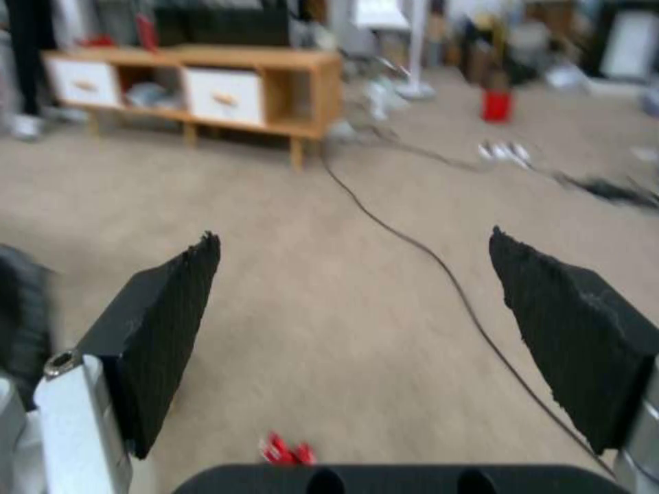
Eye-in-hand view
Question: What's the distance from my viewpoint to the red wrapper near (287, 450) in centimetres? No need to be exact. Just the number.
Answer: 64

Question: How far away does pixel (201, 399) sit from the point where this was shot in centimetres? No need to be exact. Just the number.
Answer: 77

Question: If you measured straight from pixel (594, 55) to the red wrapper near (287, 450) with a ruler, what would you get in centimetres? No need to be exact. Just the number.
Answer: 338

